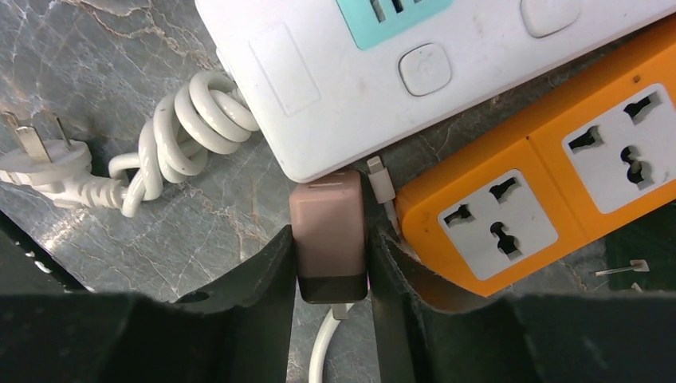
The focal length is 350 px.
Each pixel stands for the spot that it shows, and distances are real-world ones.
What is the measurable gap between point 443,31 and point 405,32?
12 millimetres

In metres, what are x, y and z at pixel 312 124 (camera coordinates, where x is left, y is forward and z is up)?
(0.008, 0.123, 0.024)

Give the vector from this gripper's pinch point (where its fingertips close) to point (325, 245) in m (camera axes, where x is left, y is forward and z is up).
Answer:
(0.002, -0.023, -0.002)

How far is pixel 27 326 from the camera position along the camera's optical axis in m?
0.033

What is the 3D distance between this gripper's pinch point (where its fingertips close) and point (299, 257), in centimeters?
2.6

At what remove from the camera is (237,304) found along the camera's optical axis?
6.6cm

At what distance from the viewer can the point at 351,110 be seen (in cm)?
12.1

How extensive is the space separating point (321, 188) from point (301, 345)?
0.107 m

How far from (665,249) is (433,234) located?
0.083 meters

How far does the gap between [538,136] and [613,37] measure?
0.120 feet

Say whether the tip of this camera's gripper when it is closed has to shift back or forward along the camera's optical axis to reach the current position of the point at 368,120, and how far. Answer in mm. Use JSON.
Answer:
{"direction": "back", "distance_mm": 28}

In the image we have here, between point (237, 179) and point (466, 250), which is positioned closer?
point (466, 250)

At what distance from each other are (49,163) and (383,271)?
0.148 m

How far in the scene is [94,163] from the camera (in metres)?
0.168

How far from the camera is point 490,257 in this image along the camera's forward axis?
5.19 inches

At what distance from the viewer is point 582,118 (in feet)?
0.378

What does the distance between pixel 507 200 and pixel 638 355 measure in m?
0.101

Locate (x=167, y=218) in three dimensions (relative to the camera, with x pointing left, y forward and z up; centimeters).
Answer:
(8.5, 17.3, -1.3)

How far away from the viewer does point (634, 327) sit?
3.3cm

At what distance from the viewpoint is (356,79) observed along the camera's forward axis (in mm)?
118

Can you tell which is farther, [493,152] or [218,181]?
[218,181]

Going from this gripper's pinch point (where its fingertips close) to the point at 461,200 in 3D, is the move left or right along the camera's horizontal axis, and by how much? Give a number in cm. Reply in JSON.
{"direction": "right", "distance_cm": 4.8}

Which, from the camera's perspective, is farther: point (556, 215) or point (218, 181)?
point (218, 181)

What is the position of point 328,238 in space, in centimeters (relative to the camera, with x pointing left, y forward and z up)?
(0.3, 12.5, -1.7)

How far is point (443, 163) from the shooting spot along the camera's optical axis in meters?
0.147
